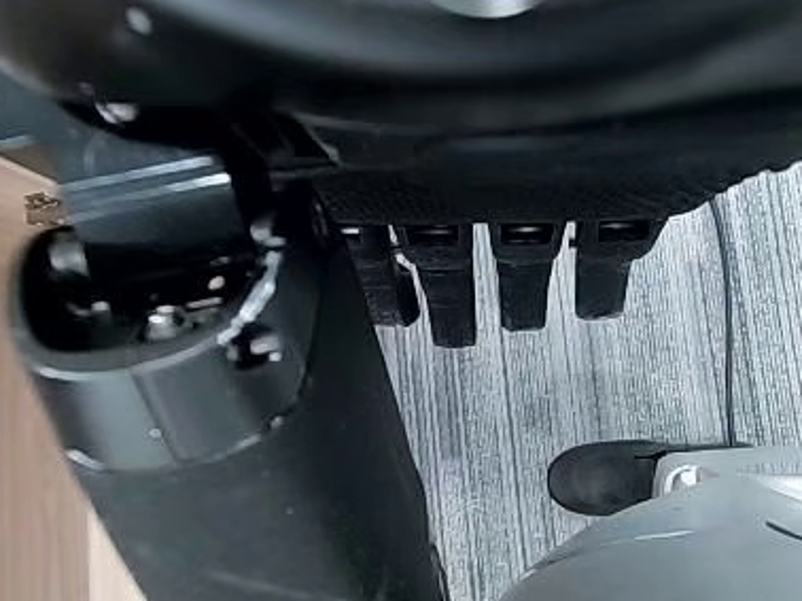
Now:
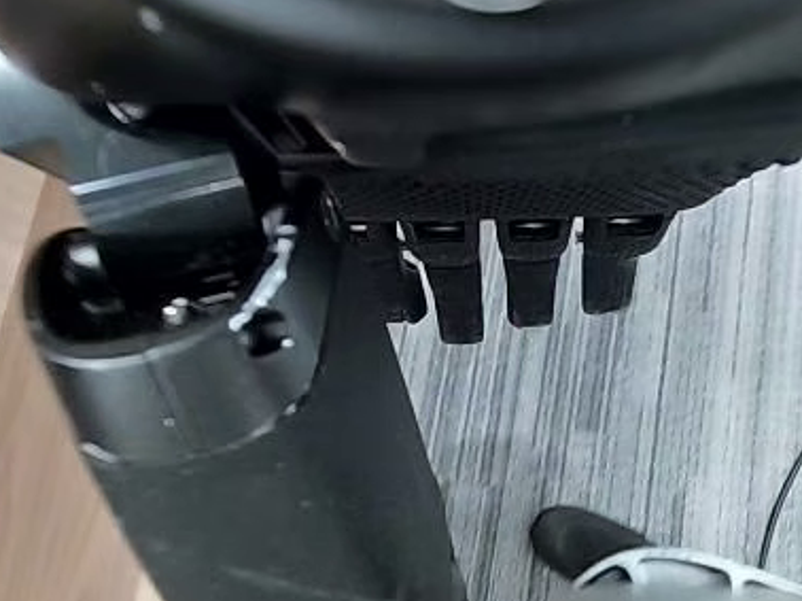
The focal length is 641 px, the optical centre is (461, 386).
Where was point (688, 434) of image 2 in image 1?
[535, 441]
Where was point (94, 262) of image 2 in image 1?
on the gripper
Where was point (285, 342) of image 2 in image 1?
moved
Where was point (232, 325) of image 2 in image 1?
moved
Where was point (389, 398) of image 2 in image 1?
on the gripper
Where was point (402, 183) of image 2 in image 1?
on the gripper
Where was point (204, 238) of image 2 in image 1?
on the gripper
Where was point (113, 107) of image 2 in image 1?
on the gripper
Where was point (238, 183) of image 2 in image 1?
on the gripper
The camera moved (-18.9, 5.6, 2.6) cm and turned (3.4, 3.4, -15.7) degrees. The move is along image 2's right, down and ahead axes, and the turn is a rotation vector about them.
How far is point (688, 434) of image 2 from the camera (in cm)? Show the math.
Match in image 1: (535, 441)
Lens distortion: small
With the camera's turn undone = (535, 441) rotated by (-3.4, -3.4, 15.7) degrees = (475, 492)
Disparity in x = 475 − 688 = -213 px
Pixels from centre = 475 − 461 = 14 px
Depth = (focal length × move right − pixels from centre × move ahead) / disparity = (641 × (-18.9) − 14 × 2.6) / (-213) = (-12114.9 − 36.4) / (-213) = -12151.3 / (-213) = 57.0 cm
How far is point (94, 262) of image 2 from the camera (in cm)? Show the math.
Match in image 1: it moves with the camera, so can't triangulate
Estimated depth ≈ 6.3 cm
